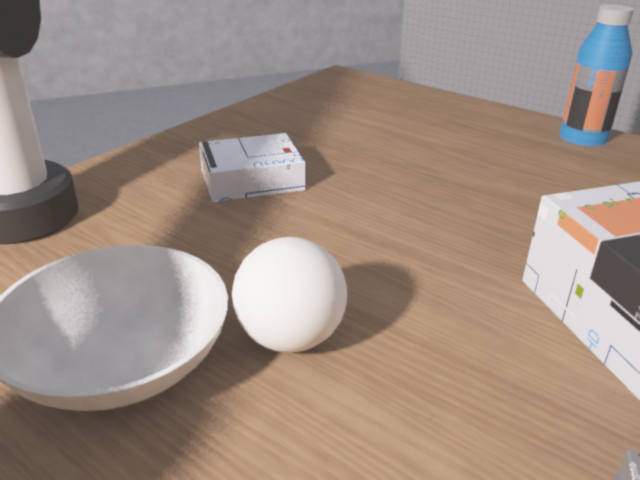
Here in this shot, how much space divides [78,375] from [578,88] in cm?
52.9

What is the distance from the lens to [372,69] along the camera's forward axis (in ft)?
11.453

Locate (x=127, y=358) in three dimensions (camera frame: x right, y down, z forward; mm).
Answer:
(-111, 68, 357)

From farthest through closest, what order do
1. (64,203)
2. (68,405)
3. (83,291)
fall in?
(64,203)
(83,291)
(68,405)

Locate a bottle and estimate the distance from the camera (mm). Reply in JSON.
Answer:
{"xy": [598, 78], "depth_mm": 600}

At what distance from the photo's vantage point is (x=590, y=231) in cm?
36.0

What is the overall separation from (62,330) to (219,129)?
0.339 m

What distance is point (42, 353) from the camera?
0.354 m

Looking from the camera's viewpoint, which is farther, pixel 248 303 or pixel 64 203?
pixel 64 203

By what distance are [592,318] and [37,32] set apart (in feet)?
1.357

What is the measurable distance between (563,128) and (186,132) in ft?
1.300

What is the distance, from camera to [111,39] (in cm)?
299.2

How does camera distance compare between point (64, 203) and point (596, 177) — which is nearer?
point (64, 203)

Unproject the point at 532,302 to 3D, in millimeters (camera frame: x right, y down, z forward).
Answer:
(142, 42, 413)

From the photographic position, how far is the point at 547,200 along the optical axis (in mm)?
393

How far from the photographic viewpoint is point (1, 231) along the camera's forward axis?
1.491ft

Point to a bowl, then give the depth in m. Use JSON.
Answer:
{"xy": [108, 326], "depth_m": 0.381}

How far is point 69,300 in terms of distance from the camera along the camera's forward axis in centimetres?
38.3

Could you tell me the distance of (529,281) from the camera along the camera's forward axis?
1.394 feet
